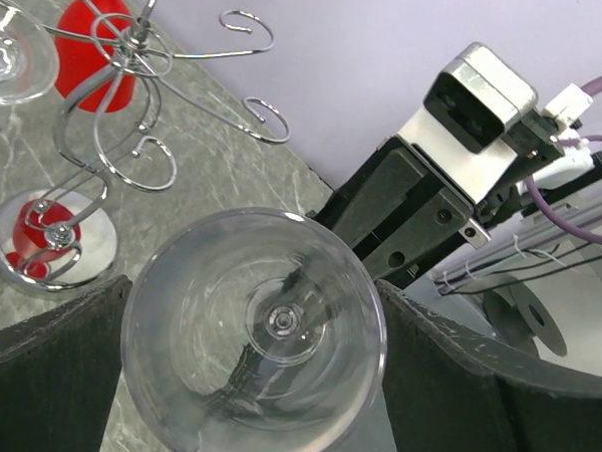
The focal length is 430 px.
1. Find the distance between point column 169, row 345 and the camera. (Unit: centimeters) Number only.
9
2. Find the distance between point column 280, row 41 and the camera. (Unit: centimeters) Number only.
80
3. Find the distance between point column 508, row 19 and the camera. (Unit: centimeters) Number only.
65
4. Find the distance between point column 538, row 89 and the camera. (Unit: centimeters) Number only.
69
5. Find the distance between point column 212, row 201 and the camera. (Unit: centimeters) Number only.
69
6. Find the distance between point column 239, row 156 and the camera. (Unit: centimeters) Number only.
78
